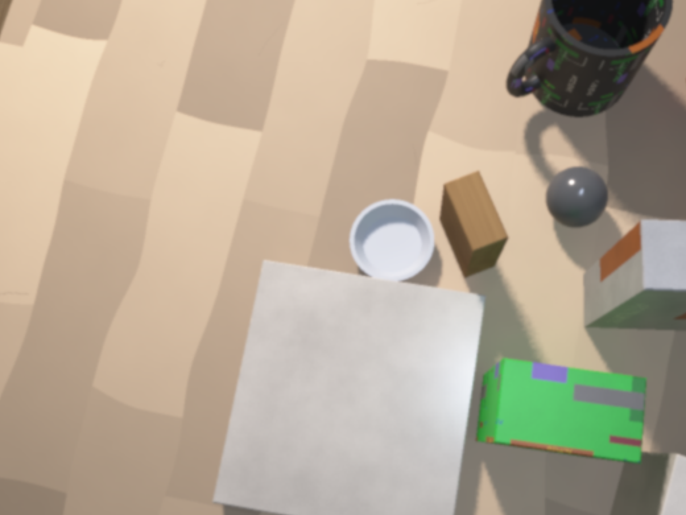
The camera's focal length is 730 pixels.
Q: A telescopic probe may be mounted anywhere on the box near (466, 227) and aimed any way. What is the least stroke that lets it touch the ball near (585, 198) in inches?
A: approximately 1.7 inches
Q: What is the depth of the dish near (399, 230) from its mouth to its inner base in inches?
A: approximately 0.4 inches
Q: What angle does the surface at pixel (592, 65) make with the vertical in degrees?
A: approximately 0°
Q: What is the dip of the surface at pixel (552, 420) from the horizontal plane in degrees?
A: approximately 0°
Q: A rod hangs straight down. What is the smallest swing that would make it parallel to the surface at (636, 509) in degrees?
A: approximately 0°
